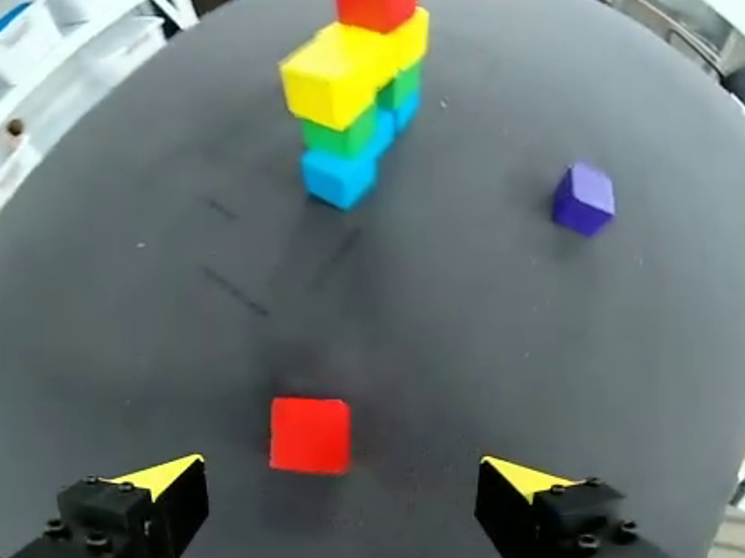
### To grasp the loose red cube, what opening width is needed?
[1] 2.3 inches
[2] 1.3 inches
2

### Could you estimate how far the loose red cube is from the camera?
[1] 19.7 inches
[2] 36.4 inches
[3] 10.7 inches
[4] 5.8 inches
4

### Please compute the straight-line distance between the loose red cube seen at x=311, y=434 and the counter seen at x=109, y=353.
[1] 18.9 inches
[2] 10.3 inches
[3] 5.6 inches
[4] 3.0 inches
3

